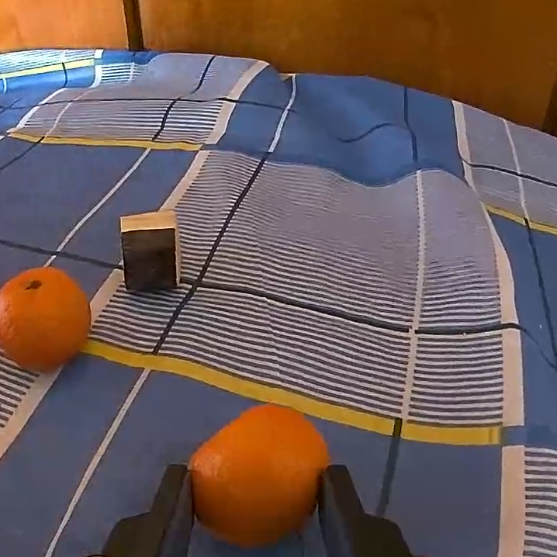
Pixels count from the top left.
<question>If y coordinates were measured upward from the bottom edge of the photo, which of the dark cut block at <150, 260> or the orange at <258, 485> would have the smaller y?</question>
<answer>The orange</answer>
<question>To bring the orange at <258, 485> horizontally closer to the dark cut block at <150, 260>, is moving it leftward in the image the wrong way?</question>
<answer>No</answer>
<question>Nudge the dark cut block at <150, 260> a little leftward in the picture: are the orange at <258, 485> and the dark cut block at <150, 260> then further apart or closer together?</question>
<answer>Further apart</answer>
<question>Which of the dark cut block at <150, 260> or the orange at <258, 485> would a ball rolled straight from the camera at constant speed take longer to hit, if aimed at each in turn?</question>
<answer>The dark cut block</answer>
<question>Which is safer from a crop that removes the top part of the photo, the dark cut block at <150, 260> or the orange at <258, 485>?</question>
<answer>The orange</answer>
